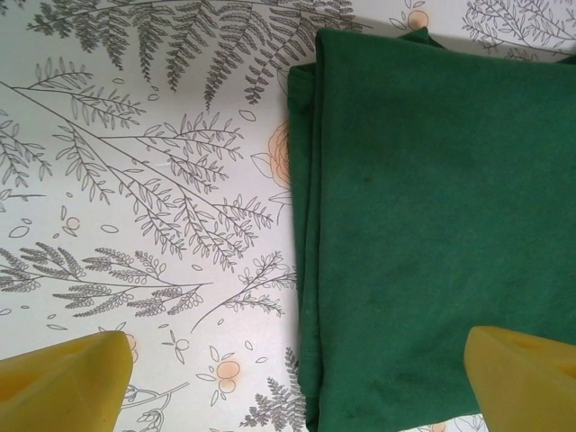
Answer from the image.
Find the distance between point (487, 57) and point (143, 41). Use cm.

18.0 cm

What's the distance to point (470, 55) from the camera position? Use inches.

7.4 in

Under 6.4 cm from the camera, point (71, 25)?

no

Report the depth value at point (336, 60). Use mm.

171 mm

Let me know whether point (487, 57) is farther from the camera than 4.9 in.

yes

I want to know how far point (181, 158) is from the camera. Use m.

0.177 m

